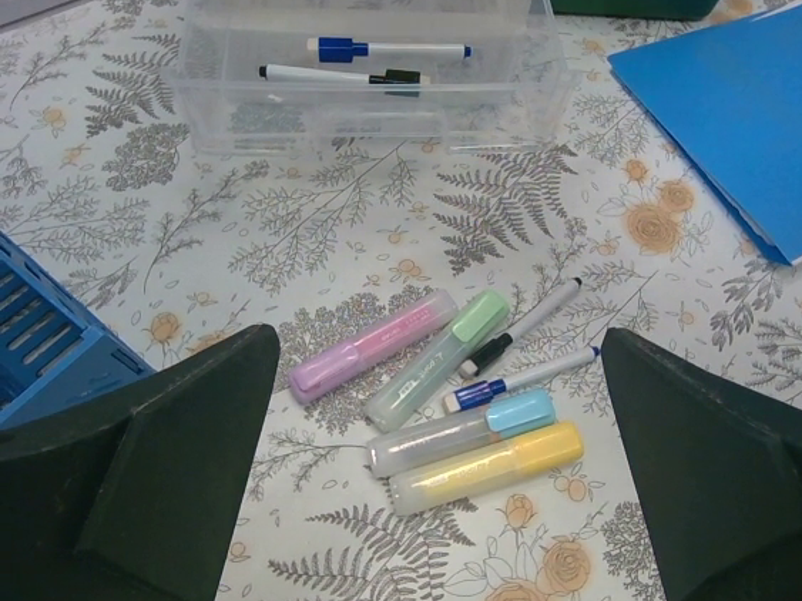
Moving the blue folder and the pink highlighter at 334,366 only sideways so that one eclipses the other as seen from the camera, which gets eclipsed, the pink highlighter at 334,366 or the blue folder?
the blue folder

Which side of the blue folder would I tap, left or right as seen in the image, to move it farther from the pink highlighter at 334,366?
left

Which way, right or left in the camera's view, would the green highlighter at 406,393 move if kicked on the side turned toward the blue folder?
left

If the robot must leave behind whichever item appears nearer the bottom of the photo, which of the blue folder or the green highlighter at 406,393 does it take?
the blue folder

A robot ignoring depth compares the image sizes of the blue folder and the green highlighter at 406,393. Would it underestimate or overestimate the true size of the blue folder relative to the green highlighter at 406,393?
underestimate

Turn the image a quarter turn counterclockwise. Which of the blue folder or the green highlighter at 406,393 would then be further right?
the green highlighter

